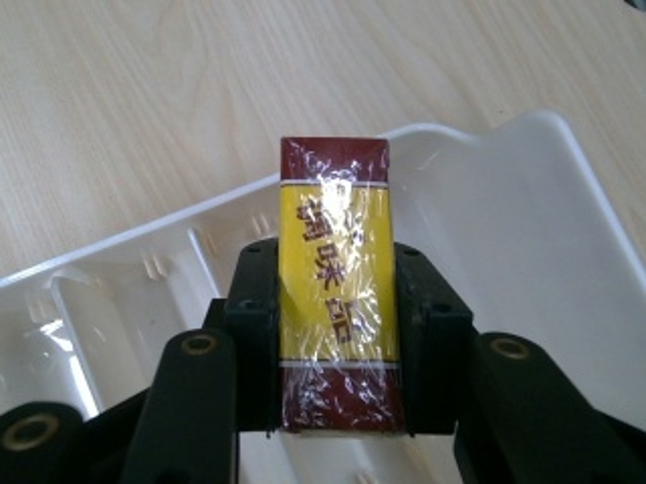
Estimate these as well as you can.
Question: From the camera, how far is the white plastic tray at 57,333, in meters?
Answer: 0.194 m.

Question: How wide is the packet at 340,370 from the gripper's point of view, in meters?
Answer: 0.022 m.

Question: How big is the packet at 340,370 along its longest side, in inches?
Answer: 2.3 in.

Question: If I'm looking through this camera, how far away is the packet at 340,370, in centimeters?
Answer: 8.0 cm.

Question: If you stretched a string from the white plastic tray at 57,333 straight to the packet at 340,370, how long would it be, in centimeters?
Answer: 15.9 cm.

